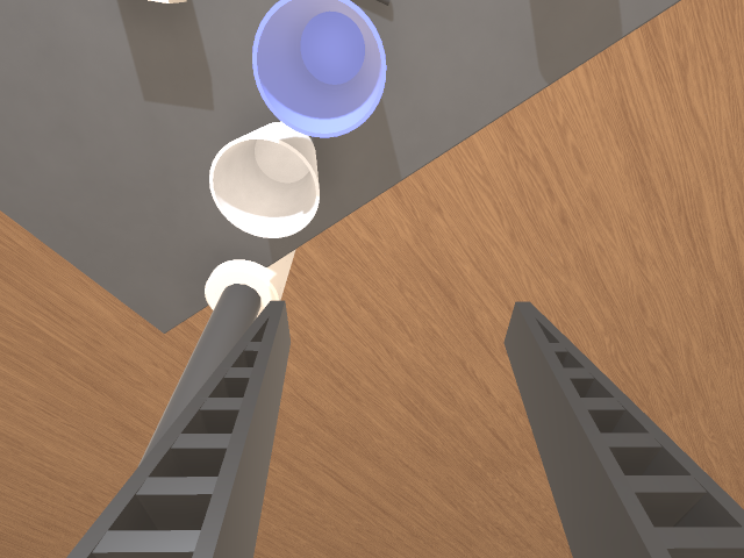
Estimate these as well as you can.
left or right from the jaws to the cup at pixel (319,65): left
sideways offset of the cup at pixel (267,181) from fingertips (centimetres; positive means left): +11
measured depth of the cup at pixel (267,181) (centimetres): 43
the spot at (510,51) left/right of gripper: right
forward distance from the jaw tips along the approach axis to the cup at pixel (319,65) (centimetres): 33
